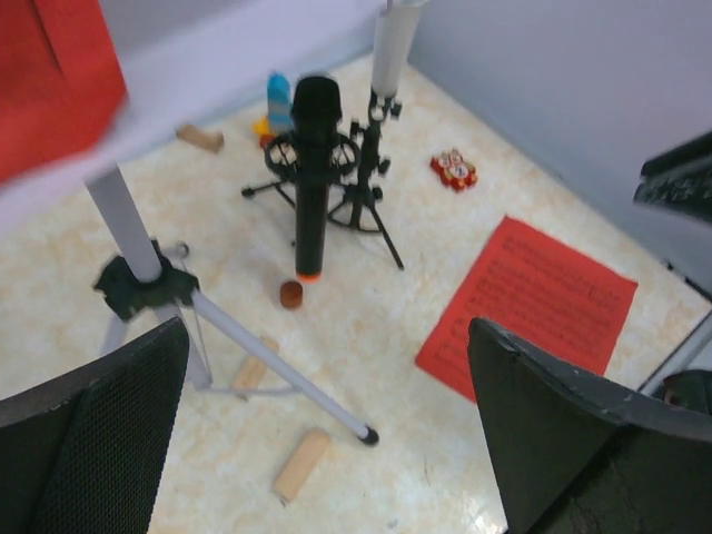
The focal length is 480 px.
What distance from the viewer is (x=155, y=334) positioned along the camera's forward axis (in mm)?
123

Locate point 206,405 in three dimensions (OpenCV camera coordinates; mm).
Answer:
(-174, 161, 548)

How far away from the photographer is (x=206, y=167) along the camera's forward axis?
736 mm

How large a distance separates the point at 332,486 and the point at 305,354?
0.510ft

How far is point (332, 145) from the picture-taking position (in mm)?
468

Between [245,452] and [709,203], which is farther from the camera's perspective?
[245,452]

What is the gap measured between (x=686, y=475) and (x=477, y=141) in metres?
0.824

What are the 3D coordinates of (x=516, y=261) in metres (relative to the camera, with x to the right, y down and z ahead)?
(0.230, -0.007, 0.706)

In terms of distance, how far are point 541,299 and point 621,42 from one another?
14.70 inches

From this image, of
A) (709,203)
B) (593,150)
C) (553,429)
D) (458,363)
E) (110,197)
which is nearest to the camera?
(553,429)

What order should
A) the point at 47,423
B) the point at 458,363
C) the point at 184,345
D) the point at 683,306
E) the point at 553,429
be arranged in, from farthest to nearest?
the point at 683,306, the point at 458,363, the point at 184,345, the point at 553,429, the point at 47,423

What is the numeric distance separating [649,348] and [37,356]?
2.556ft

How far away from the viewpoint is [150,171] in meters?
0.720

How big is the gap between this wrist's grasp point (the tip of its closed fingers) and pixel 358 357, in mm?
463

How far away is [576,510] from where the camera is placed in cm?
8.8

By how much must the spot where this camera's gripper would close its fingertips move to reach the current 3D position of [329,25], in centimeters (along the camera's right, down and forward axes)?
(-0.3, -13.0, 7.0)

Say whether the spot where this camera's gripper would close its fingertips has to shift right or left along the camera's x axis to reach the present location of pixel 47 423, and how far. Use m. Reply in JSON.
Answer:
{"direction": "left", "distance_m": 0.039}

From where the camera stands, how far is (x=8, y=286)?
594 mm

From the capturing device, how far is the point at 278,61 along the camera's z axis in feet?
0.651

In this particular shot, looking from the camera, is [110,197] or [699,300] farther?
[699,300]

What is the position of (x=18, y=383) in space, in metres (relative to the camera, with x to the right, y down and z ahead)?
(-0.395, 0.136, 0.534)

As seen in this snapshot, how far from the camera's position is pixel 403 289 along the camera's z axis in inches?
26.03

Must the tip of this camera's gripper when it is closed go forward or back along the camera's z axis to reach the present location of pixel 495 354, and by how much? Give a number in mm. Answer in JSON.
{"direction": "back", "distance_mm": 21}

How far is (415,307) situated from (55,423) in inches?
23.28

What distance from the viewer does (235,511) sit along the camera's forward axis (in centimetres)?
49.6

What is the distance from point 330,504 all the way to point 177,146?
22.44 inches

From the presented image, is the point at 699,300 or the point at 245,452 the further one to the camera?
the point at 699,300
